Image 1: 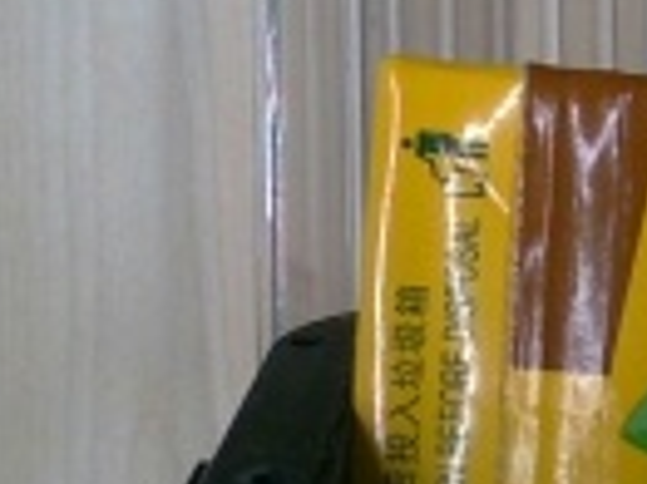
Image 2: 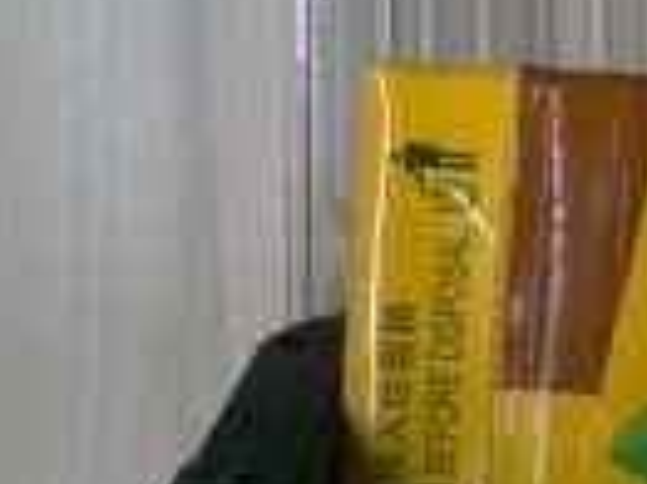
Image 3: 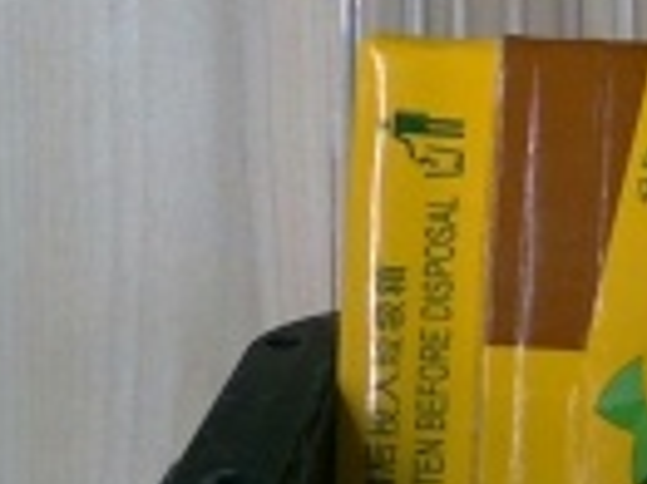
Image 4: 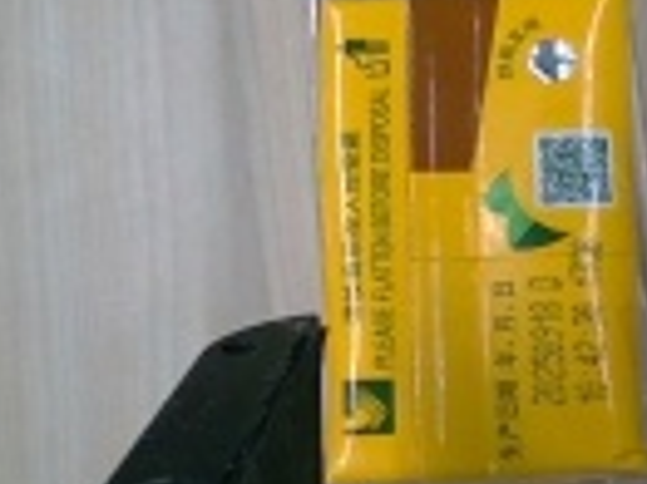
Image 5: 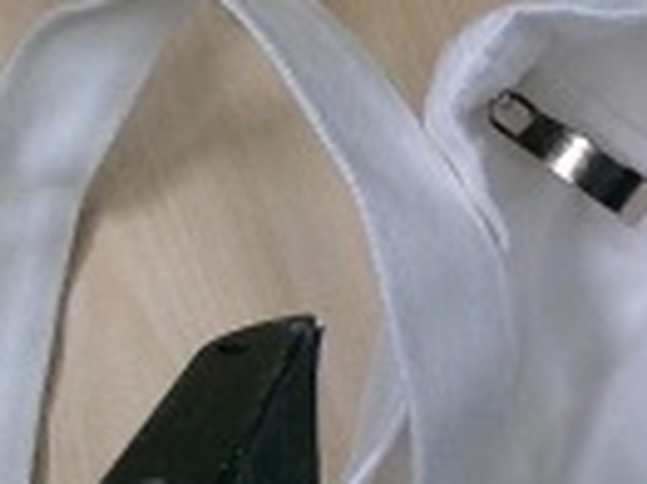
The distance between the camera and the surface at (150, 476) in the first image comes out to 0.216 metres.
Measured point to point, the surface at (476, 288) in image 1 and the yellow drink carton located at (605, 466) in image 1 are 0.014 metres apart.
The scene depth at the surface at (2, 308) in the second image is 0.206 metres.
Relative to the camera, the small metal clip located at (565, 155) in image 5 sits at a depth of 0.179 metres.
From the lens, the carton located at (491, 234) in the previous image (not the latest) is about 0.131 metres away.
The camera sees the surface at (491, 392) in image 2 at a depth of 0.070 metres.
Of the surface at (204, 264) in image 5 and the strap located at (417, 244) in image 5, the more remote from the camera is the surface at (204, 264) in image 5.
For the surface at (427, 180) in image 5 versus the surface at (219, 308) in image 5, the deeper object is the surface at (219, 308) in image 5.
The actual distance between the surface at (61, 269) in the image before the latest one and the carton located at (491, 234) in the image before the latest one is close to 0.155 metres.
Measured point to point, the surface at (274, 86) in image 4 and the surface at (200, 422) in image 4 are 0.186 metres apart.
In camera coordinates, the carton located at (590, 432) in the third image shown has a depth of 0.067 metres.
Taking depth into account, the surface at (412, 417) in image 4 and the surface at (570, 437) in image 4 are 0.019 metres apart.
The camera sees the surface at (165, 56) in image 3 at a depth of 0.208 metres.
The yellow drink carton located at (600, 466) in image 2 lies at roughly 0.067 metres from the camera.
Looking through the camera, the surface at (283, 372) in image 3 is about 0.083 metres away.
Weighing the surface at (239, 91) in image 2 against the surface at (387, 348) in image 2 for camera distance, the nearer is the surface at (387, 348) in image 2.
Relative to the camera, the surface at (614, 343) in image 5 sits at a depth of 0.175 metres.
